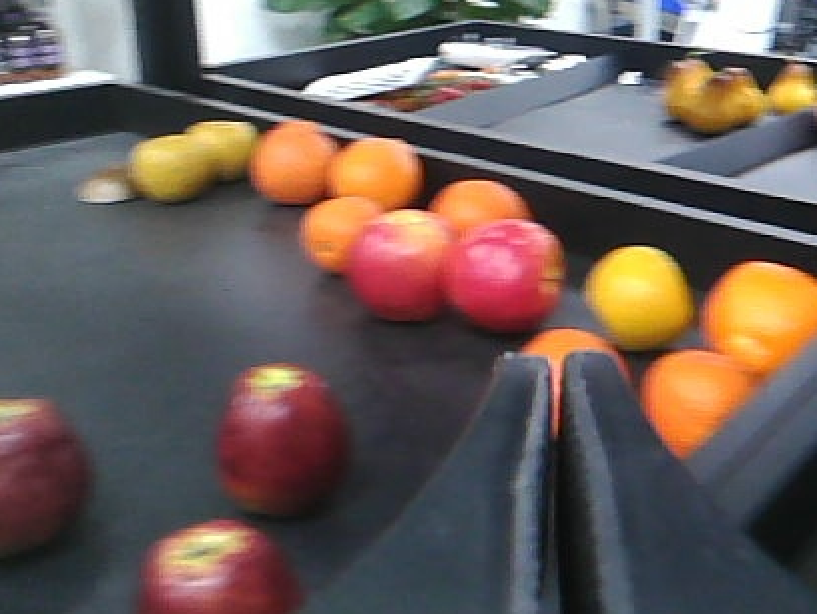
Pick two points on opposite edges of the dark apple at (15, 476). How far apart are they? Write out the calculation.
Real size ≈ 7.8 cm
Endpoints: (15, 399), (15, 553)
Size in the image = 553 − 399 = 154 px
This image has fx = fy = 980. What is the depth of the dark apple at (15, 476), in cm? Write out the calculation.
Depth = focal length × real size / size in the image = 980 × 7.8 / 154 = 49.6 cm
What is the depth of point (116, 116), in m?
1.409
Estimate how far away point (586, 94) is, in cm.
168.4
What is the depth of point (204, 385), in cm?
71.3
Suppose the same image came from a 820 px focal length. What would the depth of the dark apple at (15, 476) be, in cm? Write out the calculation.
Depth = focal length × real size / size in the image = 820 × 7.8 / 154 = 41.5 cm
